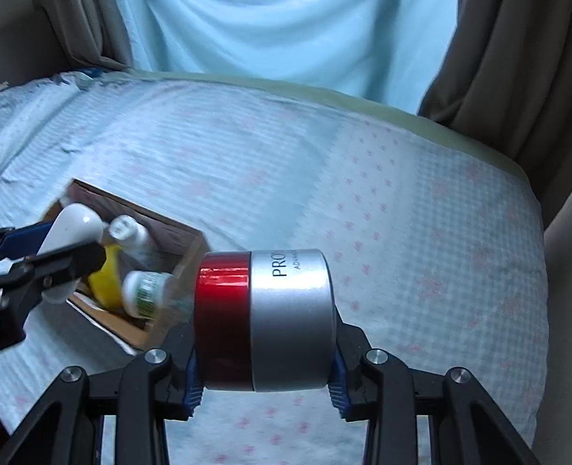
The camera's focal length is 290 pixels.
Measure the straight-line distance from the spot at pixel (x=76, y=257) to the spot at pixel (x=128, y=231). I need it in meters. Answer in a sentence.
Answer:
The spot at pixel (x=76, y=257) and the spot at pixel (x=128, y=231) sit about 0.235 meters from each other.
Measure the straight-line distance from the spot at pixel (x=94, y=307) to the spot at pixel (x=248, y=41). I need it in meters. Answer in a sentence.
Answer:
The spot at pixel (x=94, y=307) and the spot at pixel (x=248, y=41) sit about 0.926 meters from each other.
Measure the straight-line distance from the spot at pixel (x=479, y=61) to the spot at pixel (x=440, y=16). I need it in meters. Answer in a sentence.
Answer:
The spot at pixel (x=479, y=61) and the spot at pixel (x=440, y=16) sit about 0.234 meters from each other.
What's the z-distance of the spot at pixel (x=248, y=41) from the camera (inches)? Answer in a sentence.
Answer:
From where the picture was taken, the spot at pixel (x=248, y=41) is about 32.8 inches away.
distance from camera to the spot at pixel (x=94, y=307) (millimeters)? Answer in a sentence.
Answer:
The estimated depth of the spot at pixel (x=94, y=307) from the camera is 310 millimeters.
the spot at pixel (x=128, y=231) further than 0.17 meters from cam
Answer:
yes
